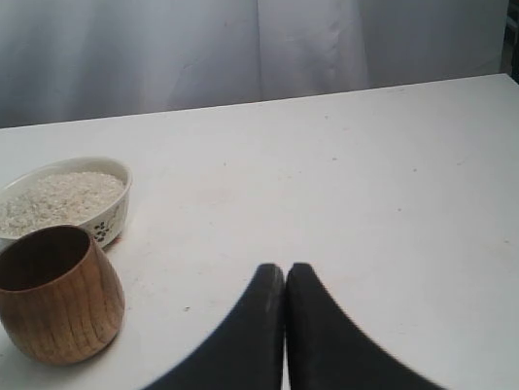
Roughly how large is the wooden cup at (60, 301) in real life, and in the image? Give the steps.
Real size: about 9.4 cm
Edge pixels: (27, 234), (89, 358)
Size in the image = sqrt((89 - 27)^2 + (358 - 234)^2) = 139 px
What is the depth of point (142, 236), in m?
0.447
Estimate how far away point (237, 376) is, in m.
0.071
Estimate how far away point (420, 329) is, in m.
0.326
